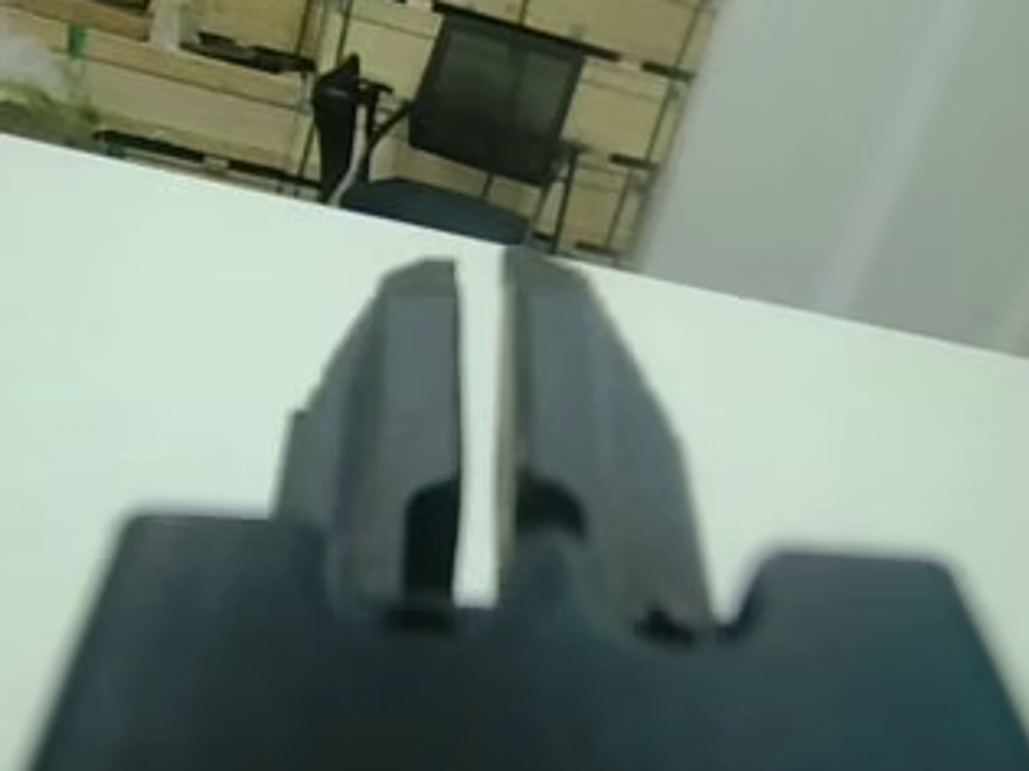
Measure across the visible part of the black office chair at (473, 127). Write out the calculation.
Physical size ≈ 66.5 cm
Edges: (310, 103), (565, 142)
Size in the image = √((565 - 310)² + (142 - 103)²) = 258 px
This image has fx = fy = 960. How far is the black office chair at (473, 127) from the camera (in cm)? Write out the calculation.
Distance = focal length · physical size / size in the image = 960 · 66.5 / 258 = 247.4 cm
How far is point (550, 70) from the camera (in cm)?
248.2
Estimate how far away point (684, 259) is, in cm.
284.3
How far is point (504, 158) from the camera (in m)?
2.535
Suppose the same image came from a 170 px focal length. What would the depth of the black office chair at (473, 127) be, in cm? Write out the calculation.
Distance = focal length · physical size / size in the image = 170 · 66.5 / 258 = 43.8 cm
